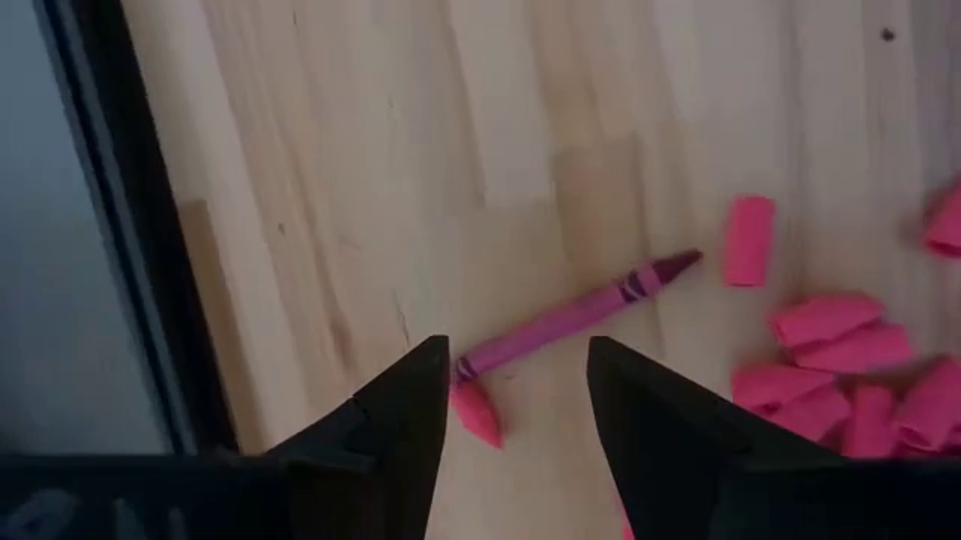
**Poking the short pink stub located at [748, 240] so it moves toward the image's vertical centre line: right or left side?**
right

**Does hugging the right side of the frame give more or less clearance from the red crayon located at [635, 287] than hugging the left side?**
less

**Is a leftward sweep from the image centre the one that risks meeting the short pink stub?**
no

